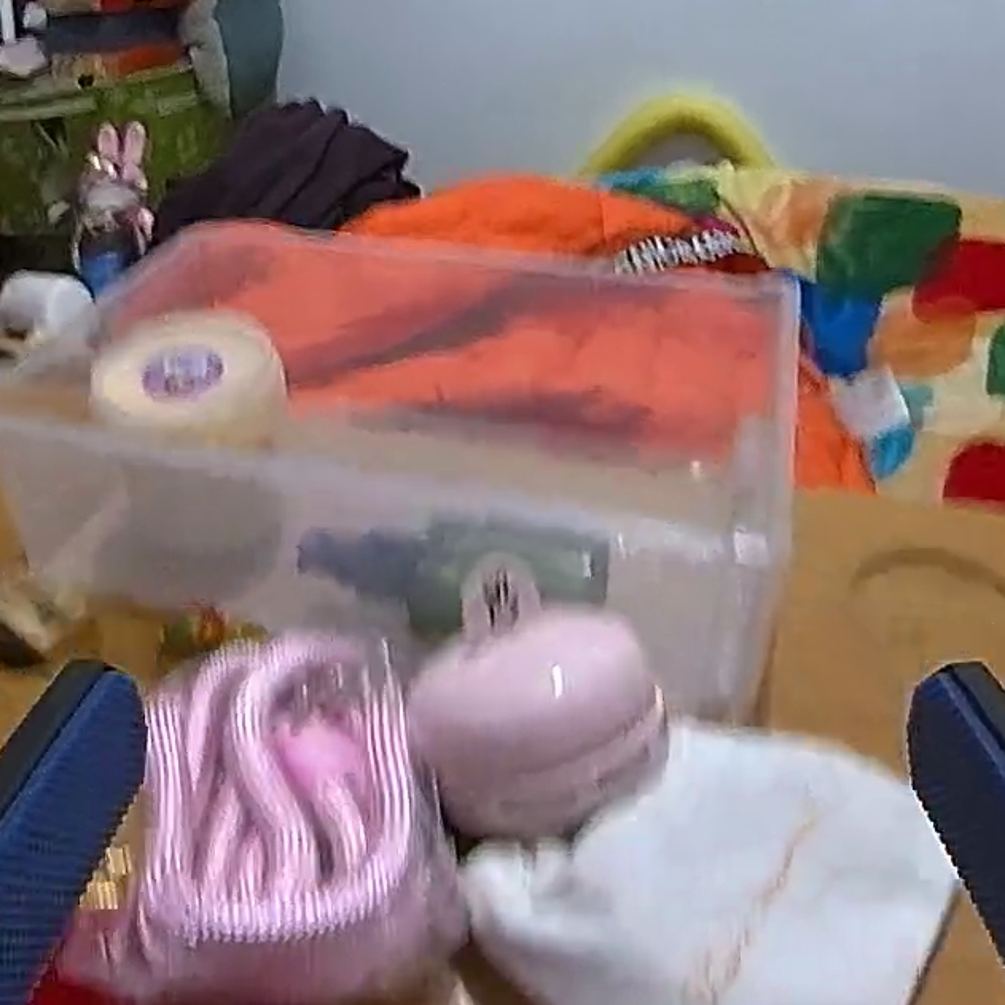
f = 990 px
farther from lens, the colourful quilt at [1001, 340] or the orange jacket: the colourful quilt
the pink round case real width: 55 mm
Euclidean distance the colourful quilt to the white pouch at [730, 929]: 711 mm
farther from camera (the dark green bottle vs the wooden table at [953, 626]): the wooden table
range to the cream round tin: 318 mm
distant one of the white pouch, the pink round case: the pink round case
